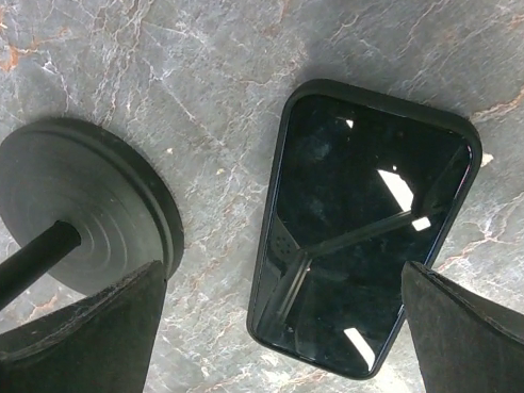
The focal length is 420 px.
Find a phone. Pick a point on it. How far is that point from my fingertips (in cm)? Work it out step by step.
Where the fingertips would meet: at (283, 268), depth ≈ 14.9 cm
Phone: at (374, 169), depth ≈ 16.2 cm
Ahead = object depth − fingertip depth = 16.2 − 14.9 = 1.3 cm
Right of the fingertips ≈ 3.5 cm
Down from the fingertips ≈ -3.7 cm
Straight-line distance = √(ahead² + right² + down²) = √(1.3² + 3.5² + (-3.7)²) = 5.3 cm
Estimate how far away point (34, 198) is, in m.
0.216
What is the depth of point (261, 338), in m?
0.231
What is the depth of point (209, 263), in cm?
23.0
